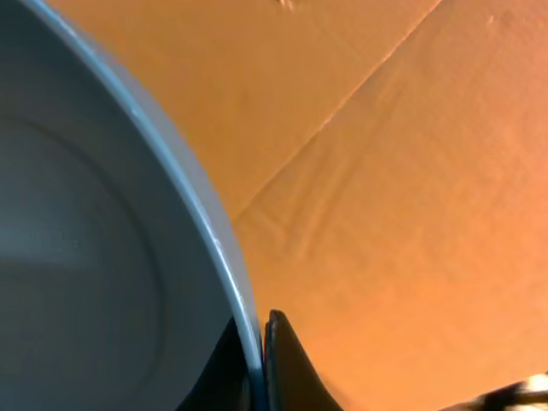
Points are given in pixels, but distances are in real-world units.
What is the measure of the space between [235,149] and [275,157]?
1.93 inches

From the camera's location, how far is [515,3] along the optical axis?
33.0cm

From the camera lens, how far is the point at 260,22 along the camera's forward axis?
386mm

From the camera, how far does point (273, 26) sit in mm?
384

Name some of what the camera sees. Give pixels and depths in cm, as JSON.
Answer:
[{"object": "dark-blue bowl", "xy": [24, 229], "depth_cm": 13.2}]

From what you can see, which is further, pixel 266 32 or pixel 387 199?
pixel 387 199

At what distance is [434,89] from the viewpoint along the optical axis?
377 millimetres

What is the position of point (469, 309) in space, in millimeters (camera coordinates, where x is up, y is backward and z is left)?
(-125, -486, -234)

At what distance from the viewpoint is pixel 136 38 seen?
1.403 ft

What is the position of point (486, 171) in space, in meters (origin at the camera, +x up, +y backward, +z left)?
(0.034, -0.401, -0.210)

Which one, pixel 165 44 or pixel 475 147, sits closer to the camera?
pixel 475 147

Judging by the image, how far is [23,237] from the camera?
133 mm

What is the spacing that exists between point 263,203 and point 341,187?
0.098 metres

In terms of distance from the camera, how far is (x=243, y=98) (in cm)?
42.9

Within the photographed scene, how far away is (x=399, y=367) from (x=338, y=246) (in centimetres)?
21.5

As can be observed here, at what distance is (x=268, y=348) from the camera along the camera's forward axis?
0.242 feet

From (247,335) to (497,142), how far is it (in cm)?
38.7

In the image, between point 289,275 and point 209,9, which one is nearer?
point 209,9
